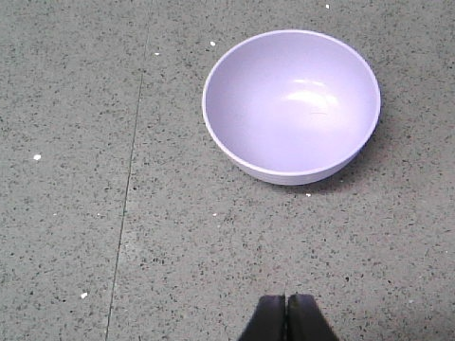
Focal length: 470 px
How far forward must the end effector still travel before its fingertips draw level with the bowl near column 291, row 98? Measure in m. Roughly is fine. 0.31
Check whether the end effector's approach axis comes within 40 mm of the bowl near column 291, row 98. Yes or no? yes
